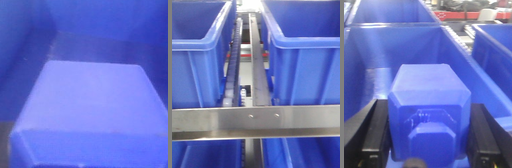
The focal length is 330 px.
Which lies at the greater depth: the point at [131, 58] or the point at [55, 98]?
Answer: The point at [131, 58]
I want to know how far the similar blue block seen at [92, 105] is from the camera.
Answer: 8.7 cm
What's the depth of the point at [163, 113] in this frame?
Answer: 8.6 cm
Estimate the distance that separates the similar blue block seen at [92, 105] and the point at [133, 97].
Answer: 1.3 cm
